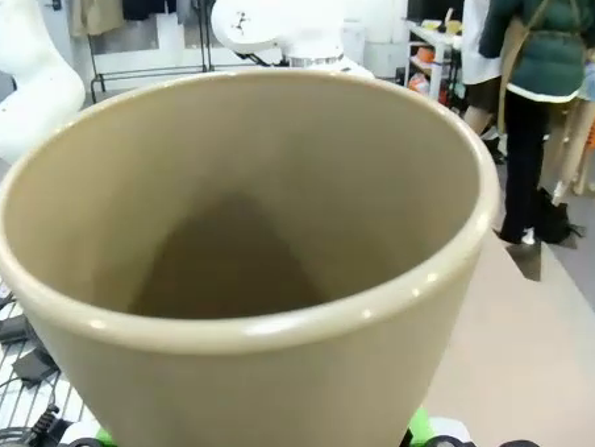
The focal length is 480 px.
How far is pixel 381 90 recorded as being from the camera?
0.358 ft

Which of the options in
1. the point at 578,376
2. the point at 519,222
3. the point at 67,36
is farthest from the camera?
the point at 67,36

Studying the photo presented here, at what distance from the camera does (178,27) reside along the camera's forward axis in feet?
11.873

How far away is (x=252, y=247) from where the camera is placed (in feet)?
0.474

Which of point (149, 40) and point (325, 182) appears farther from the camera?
point (149, 40)

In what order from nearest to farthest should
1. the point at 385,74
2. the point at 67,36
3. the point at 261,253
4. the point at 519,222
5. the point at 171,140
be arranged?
the point at 171,140
the point at 261,253
the point at 519,222
the point at 67,36
the point at 385,74

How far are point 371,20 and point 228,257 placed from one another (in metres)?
4.194

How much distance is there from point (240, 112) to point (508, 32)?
196.6cm

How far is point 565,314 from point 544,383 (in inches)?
61.13

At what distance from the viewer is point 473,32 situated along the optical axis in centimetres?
199.8

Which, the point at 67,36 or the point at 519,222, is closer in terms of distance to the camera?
the point at 519,222

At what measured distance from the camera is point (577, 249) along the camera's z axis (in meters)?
2.164

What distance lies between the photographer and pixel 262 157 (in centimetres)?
13.1

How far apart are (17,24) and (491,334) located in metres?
0.830

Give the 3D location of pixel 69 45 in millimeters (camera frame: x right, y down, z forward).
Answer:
(-1763, -1404, 3260)

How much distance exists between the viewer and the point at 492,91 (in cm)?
213.4

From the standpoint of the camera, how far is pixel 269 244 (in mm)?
145

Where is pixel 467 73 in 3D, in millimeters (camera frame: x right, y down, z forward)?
(861, -750, 2219)

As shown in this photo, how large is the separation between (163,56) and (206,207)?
158.43 inches

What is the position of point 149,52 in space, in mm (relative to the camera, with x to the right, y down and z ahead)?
(-1227, -1446, 3707)

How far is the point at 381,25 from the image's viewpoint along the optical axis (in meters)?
3.923

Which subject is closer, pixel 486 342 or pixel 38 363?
pixel 486 342

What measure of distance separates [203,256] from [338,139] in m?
0.054
